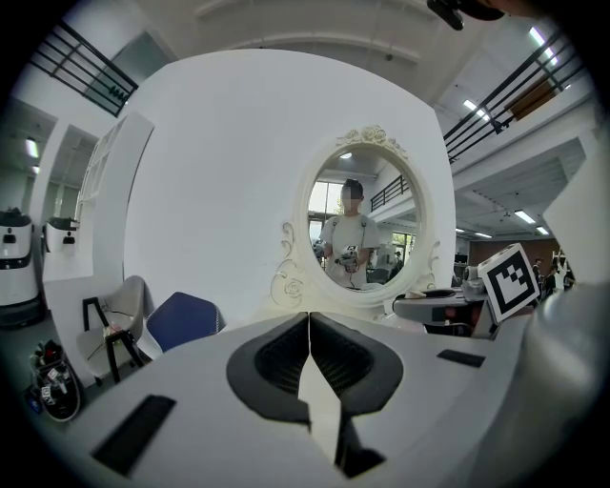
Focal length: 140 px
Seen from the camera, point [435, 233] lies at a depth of 17.9 inches.
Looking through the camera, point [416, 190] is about 18.7 inches away.
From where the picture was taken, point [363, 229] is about 20.1 inches away.
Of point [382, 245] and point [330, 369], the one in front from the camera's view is point [330, 369].
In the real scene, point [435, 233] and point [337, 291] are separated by 17.7 inches, point to point.
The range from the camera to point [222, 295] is 20.6 inches.
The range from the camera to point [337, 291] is 18.7 inches.
